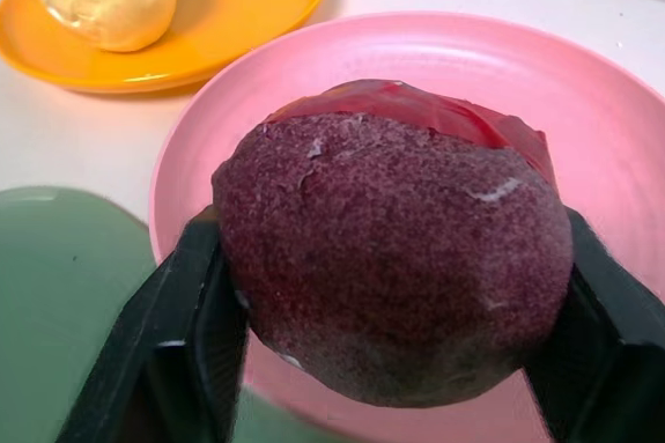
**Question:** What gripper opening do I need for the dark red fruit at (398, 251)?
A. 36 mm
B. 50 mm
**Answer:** B

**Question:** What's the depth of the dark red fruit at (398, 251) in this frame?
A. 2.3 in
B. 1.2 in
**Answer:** A

